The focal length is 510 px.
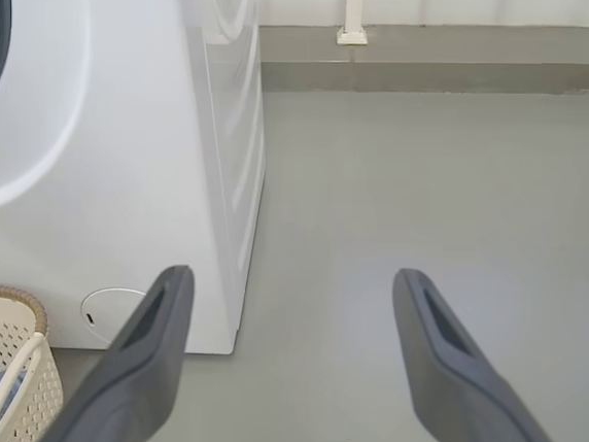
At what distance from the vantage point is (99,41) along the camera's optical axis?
0.34 meters

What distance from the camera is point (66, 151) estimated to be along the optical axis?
39.5 cm

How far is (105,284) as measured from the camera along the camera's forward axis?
494mm

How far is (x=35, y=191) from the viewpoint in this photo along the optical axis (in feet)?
1.39

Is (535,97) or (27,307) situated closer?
(27,307)

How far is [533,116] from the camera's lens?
1.03m

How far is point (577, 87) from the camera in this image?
43.15 inches

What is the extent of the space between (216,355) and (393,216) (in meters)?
0.35

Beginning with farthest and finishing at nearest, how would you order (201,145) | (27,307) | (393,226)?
(393,226) > (27,307) > (201,145)

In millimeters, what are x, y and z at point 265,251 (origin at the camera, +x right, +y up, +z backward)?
(-42, -43, -721)

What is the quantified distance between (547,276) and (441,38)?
70.6 centimetres

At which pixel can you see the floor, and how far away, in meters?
(290, 276), 0.687 meters

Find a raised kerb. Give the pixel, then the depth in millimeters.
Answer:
[545,62], 1072 millimeters

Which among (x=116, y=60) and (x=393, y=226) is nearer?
(x=116, y=60)

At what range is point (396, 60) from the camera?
3.592 ft

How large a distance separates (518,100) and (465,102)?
0.11 m

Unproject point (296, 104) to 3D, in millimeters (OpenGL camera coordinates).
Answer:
(2, 247, -1072)

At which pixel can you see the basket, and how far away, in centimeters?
[31,405], 44.3 centimeters

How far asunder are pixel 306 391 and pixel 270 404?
4.1cm

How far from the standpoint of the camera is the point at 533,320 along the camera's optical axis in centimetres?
62.0
